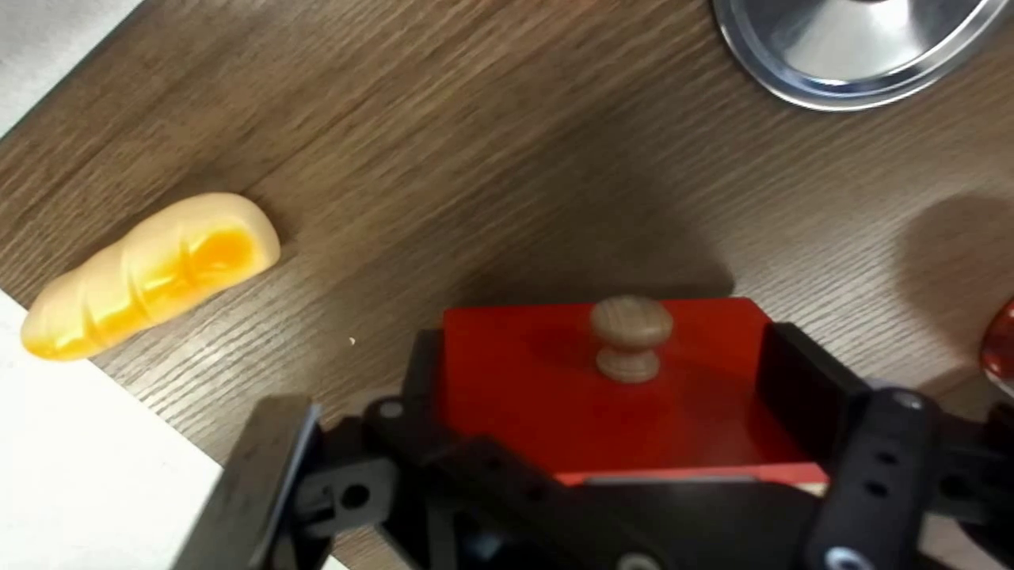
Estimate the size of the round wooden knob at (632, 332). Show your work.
True span ≈ 2.6 cm
Opposite edges: (632, 295), (632, 382)
Span in the image = 382 − 295 = 87 px
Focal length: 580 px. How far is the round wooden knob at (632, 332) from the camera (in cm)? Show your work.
Depth = focal length × true span / span in the image = 580 × 2.6 / 87 = 17.3 cm
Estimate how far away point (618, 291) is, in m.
0.230
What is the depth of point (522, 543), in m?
0.076
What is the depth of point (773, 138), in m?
0.204
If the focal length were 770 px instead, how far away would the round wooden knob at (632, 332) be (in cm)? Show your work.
Depth = focal length × true span / span in the image = 770 × 2.6 / 87 = 23.0 cm
